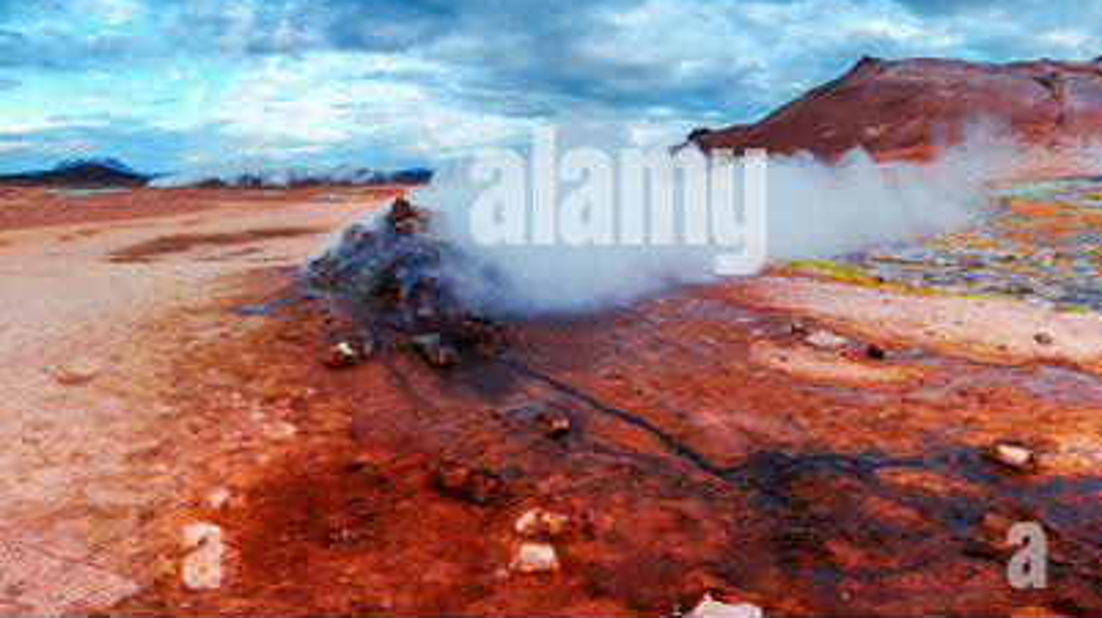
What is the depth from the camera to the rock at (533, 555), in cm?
339.1
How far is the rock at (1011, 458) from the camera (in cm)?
447.7
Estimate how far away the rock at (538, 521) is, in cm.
369.2
